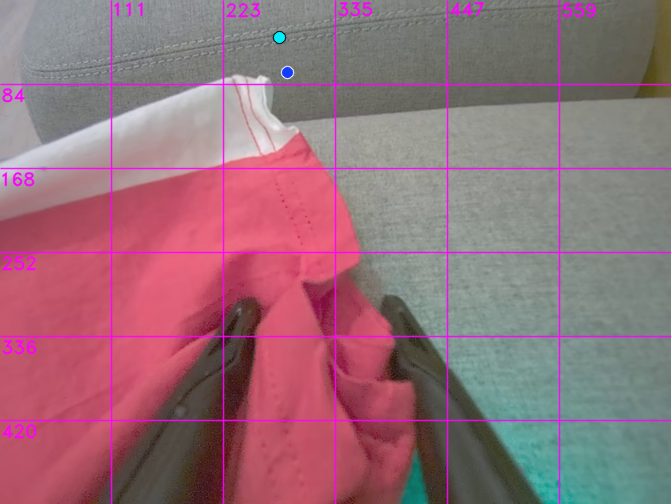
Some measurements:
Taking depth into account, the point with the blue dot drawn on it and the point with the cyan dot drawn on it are 2.3 centimetres apart.
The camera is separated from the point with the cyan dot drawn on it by 26.0 centimetres.
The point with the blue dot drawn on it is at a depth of 27.4 centimetres.
